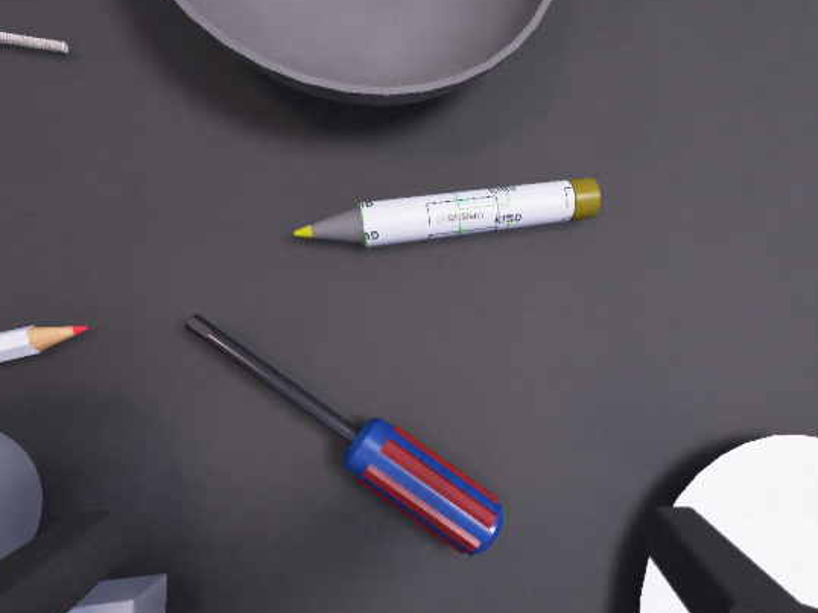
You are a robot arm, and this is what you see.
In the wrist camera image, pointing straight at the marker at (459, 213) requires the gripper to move up.
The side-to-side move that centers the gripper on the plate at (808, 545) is 0.183 m right.
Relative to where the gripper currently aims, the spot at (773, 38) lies 0.203 m right and 0.176 m up.
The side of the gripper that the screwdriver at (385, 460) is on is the left.
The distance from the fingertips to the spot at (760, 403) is 0.218 m.
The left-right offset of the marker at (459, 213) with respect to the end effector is 0.019 m right.
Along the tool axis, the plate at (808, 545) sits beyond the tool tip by 0.113 m.
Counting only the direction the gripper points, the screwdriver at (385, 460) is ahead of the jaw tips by 0.079 m.
